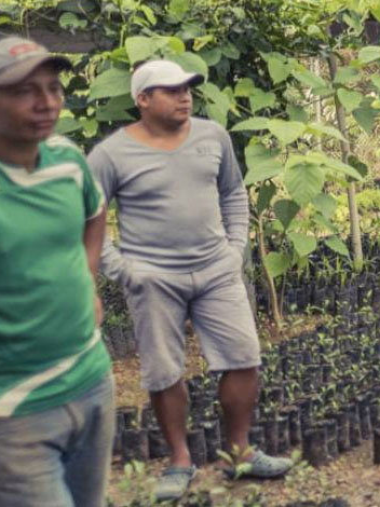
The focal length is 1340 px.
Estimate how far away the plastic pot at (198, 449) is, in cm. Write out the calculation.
Opposite edges: (194, 427), (200, 465)
Actual size ≈ 15.6 cm
Apparent size = √((200 - 194)² + (465 - 427)²) = 38 px
Distance from the camera = focal length · actual size / apparent size = 1340 · 15.6 / 38 = 550.1 cm
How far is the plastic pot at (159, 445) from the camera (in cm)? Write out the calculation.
Opposite edges: (156, 427), (159, 458)
Actual size ≈ 12.9 cm
Apparent size = √((159 - 156)² + (458 - 427)²) = 31 px
Distance from the camera = focal length · actual size / apparent size = 1340 · 12.9 / 31 = 557.6 cm
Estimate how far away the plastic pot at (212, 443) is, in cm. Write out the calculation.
Opposite edges: (208, 420), (215, 461)
Actual size ≈ 17.5 cm
Apparent size = √((215 - 208)² + (461 - 420)²) = 42 px
Distance from the camera = focal length · actual size / apparent size = 1340 · 17.5 / 42 = 558.3 cm
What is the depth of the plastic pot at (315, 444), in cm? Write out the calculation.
Opposite edges: (314, 427), (316, 466)
Actual size ≈ 16.1 cm
Apparent size = √((316 - 314)² + (466 - 427)²) = 39 px
Distance from the camera = focal length · actual size / apparent size = 1340 · 16.1 / 39 = 553.2 cm
